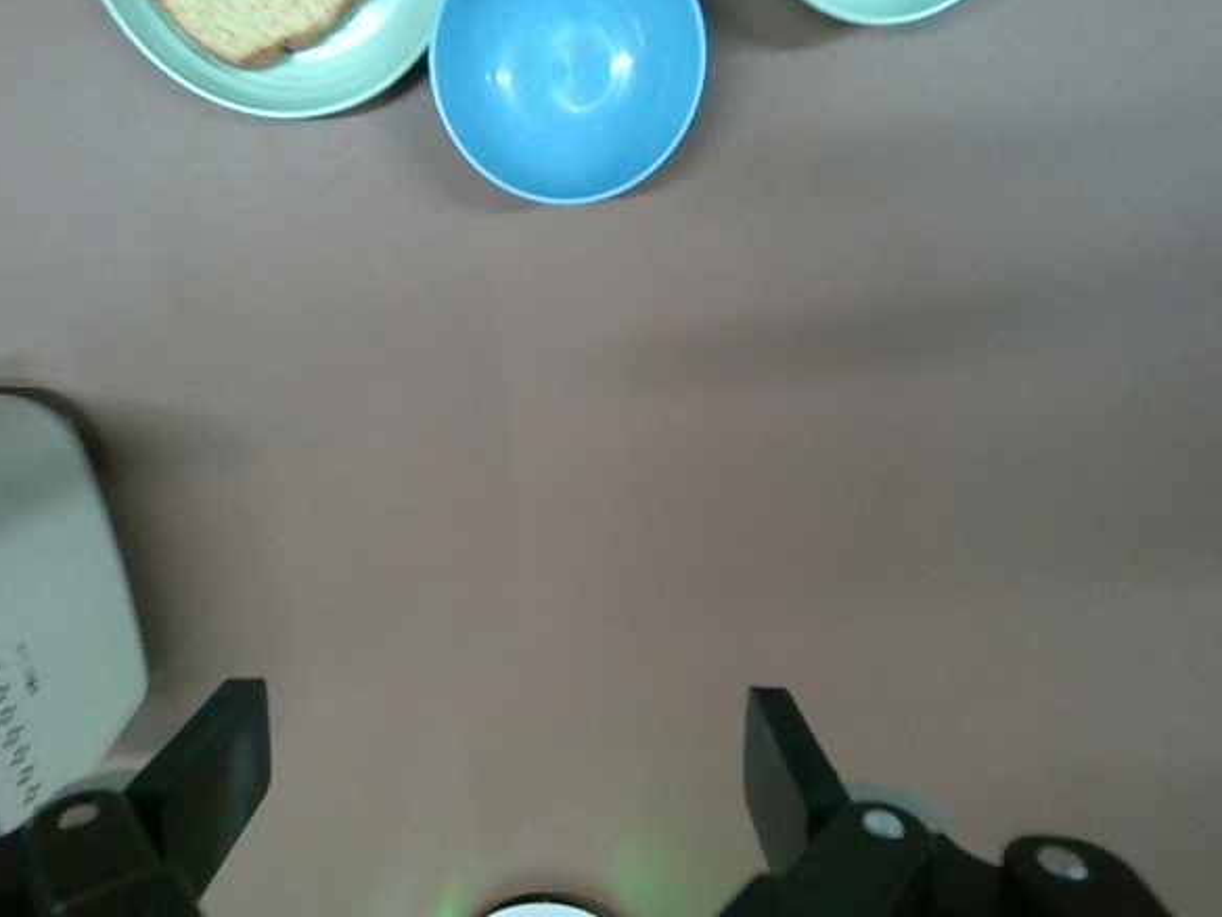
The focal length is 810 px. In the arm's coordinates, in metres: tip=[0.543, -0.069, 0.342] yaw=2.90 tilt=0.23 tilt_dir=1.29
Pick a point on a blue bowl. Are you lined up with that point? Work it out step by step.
Blue bowl: at (568, 38)
Where the gripper would land: (545, 344)
Offset right in the image: about 0.016 m
Offset up in the image: about 0.171 m
Image right, in the arm's axes = (cos(yaw), sin(yaw)) = (cos(2.90), sin(2.90)) = (-0.971, 0.239)
Image up, in the arm's axes = (-sin(yaw), cos(yaw)) = (-0.239, -0.971)
Move = offset right * image right + offset up * image up = 0.016 * (-0.971, 0.239) + 0.171 * (-0.239, -0.971) = (-0.056, -0.162) m
New position = tip + move = (0.543, -0.069) + (-0.056, -0.162) = (0.487, -0.231) m
Distance to move = sqrt((-0.056)^2 + (-0.162)^2) = 0.171 m
Lined up (within 0.02 m)? 0.171 >= 0.02, so no
